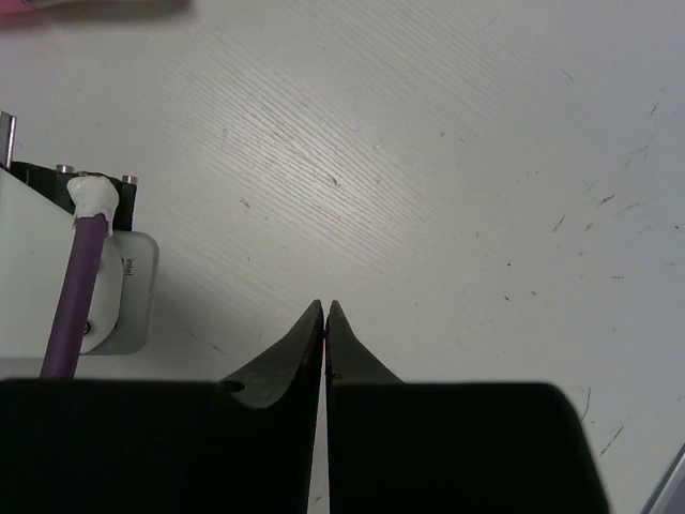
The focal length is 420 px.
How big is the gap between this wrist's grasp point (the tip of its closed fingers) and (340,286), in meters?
0.14

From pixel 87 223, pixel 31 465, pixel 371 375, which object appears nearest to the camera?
pixel 31 465

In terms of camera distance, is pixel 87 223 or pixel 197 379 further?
pixel 197 379

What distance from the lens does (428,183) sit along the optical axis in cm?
29.7

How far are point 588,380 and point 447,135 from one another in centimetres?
21.3

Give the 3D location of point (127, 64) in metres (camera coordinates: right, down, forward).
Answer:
(-0.139, -0.129, 0.269)

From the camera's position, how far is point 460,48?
0.30 metres

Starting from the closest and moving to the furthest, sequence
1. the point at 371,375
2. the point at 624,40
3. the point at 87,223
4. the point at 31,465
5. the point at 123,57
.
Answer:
the point at 31,465
the point at 371,375
the point at 87,223
the point at 123,57
the point at 624,40

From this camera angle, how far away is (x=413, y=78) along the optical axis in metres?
0.29

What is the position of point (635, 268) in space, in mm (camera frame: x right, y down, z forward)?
(225, 4, 320)

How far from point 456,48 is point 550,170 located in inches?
4.42

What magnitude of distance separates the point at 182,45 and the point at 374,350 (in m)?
0.24

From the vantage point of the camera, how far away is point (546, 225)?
0.31m

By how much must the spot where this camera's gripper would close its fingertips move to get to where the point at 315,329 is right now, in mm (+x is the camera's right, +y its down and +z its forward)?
(-1, 1, -34)

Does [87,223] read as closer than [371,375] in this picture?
No

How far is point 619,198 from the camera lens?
0.32m

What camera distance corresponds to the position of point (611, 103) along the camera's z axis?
31.3 centimetres

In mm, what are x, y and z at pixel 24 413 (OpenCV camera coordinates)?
(-25, 12, 32)

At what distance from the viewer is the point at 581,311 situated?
1.032 ft

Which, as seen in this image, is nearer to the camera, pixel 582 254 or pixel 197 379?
pixel 197 379

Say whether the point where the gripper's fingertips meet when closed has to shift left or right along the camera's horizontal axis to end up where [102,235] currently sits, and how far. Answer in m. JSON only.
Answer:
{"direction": "left", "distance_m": 0.064}

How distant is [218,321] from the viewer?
280 millimetres

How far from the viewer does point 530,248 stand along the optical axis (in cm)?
30.8

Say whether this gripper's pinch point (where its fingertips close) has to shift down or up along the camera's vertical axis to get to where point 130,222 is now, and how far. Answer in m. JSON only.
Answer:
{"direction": "up", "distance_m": 0.030}

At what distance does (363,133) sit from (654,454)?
0.34 meters

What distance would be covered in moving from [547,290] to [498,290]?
0.04 m

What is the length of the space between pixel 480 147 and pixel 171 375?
26.6 cm
